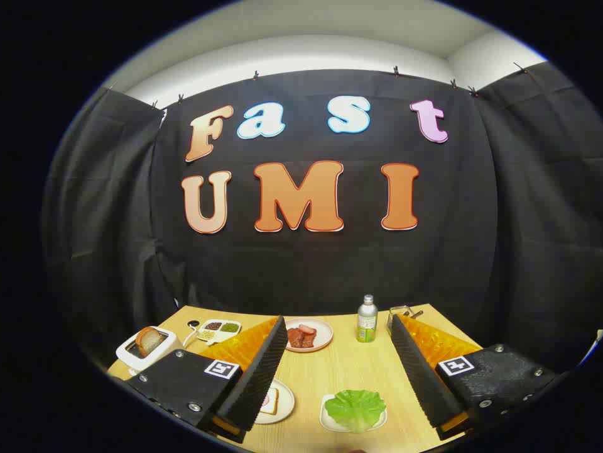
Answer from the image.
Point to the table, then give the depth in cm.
<340, 371>, 41.5 cm
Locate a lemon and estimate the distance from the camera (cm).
This photo doesn't show any lemon.
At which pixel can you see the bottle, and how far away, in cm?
<367, 319>, 51.9 cm
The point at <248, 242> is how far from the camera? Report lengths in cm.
Around 88.7 cm
